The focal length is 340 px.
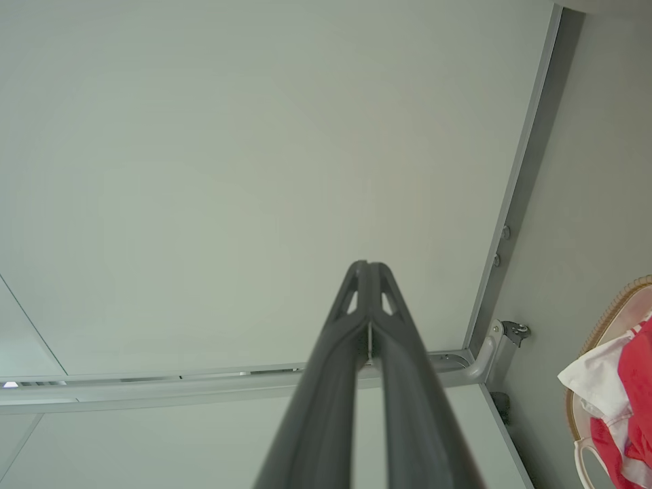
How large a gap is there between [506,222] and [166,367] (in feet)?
3.571

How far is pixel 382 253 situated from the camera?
32.94 inches

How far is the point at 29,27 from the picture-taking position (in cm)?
57.4

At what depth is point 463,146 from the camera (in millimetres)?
695

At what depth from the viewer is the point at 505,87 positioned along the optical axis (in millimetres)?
633

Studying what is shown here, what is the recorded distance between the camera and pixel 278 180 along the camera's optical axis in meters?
0.741

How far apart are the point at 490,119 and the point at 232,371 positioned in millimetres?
982

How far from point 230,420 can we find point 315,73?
838 mm

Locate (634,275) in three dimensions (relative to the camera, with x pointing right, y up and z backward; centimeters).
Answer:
(51.1, -4.9, -49.0)

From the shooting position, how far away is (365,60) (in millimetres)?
624

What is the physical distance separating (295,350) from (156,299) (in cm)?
40.2

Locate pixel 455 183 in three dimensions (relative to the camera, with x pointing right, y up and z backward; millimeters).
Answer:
(295, 139, -740)

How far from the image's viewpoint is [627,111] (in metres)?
0.507

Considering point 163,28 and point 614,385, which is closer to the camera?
point 614,385

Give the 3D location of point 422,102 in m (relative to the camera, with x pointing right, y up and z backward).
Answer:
(0.192, 0.278, -0.655)

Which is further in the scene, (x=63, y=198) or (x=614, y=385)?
(x=63, y=198)

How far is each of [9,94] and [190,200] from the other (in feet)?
1.108

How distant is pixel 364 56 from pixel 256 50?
0.192m

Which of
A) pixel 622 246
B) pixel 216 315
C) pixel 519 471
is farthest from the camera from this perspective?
pixel 216 315

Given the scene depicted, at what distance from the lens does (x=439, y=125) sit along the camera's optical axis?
675mm

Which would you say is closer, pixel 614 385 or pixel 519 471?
pixel 614 385

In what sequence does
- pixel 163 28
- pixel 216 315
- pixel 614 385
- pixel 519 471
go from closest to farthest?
pixel 614 385 → pixel 163 28 → pixel 519 471 → pixel 216 315

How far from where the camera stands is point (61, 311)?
0.898m
